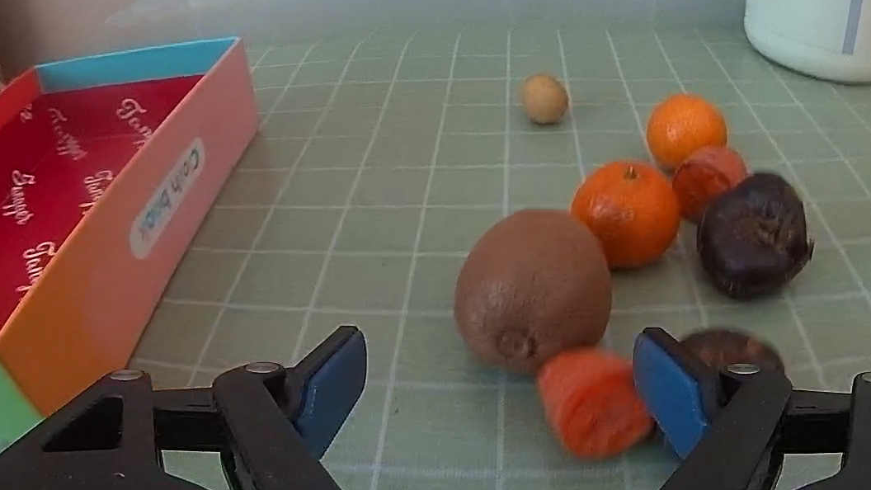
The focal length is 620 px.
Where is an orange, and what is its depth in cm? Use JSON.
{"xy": [626, 203], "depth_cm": 22.1}
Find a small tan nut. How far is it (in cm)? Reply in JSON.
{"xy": [543, 99], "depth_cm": 32.7}
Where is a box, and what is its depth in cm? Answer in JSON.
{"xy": [68, 199], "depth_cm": 28.7}
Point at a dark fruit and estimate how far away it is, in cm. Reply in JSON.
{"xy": [755, 247], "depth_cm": 21.3}
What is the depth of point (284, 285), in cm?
23.6
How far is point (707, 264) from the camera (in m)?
0.223
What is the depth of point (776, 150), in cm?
30.8
